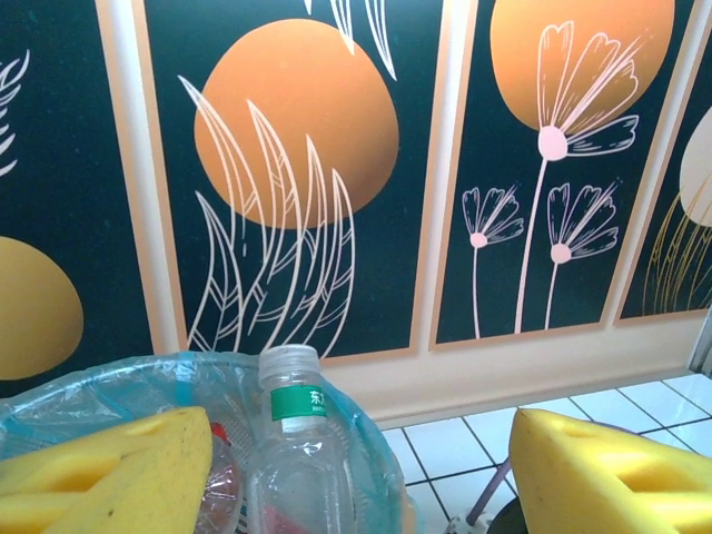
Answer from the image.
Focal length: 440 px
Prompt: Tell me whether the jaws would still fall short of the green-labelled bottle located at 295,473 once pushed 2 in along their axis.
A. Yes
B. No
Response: A.

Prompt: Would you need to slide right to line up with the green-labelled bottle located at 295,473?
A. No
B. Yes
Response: A.

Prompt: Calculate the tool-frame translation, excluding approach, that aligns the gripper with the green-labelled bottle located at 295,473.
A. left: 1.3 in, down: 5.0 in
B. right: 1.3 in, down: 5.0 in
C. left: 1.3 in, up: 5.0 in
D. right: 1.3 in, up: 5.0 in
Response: A.

